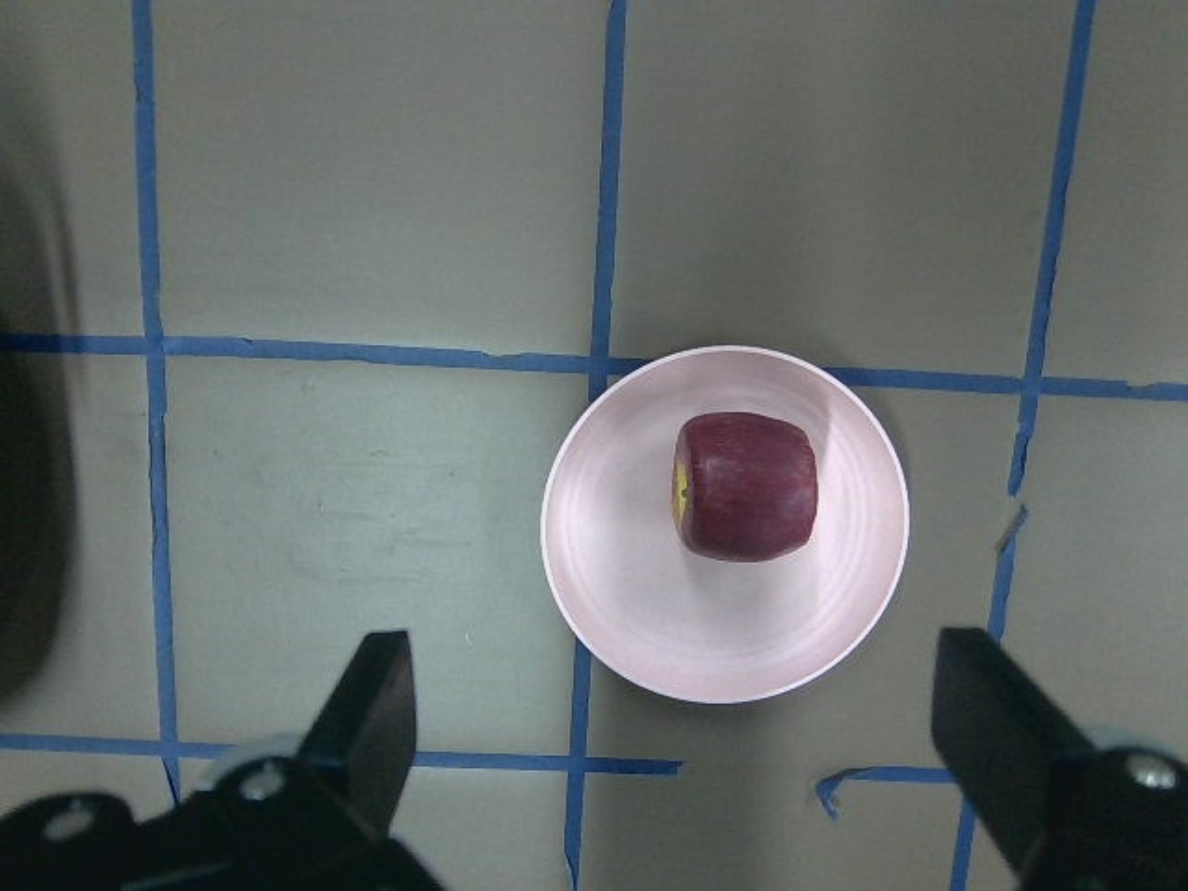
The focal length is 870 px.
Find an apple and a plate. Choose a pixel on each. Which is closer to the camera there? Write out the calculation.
Apple: at (745, 468), depth ≈ 40.1 cm
Plate: at (691, 626), depth ≈ 49.0 cm
Compare the depths: 40.1 < 49.0
Answer: apple
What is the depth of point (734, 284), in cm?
46.0
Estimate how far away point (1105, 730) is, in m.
0.51
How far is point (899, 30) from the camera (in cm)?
43.8
